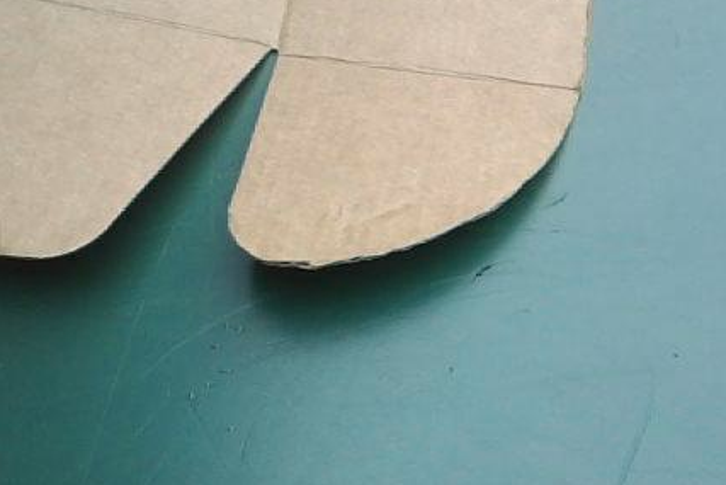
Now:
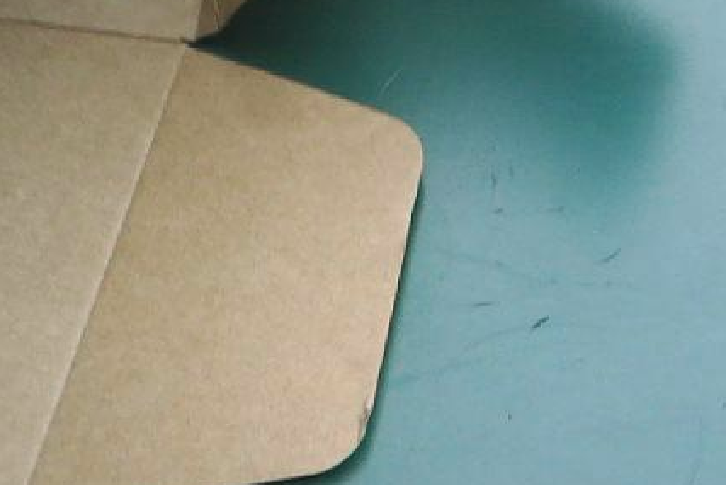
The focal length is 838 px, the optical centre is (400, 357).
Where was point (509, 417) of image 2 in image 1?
[450, 369]
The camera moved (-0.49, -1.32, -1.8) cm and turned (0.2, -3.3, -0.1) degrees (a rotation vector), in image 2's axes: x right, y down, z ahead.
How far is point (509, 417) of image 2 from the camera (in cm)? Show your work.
Same point in image 1: (450, 369)
Lens distortion: small
Corrected for the turn = (450, 369) rotated by (-0.2, 3.3, 0.1) degrees = (499, 372)
Parallax in y = 372 - 417 = -45 px
Pixels from centre = 372 - 357 = 15 px
Depth = (focal length * move down - pixels from centre * move ahead) / parallax = (838 * (-1.32) - 15 * (-1.8)) / (-45) = (-1106.16 - (-27)) / (-45) = -1079.16 / (-45) = 24.0 cm
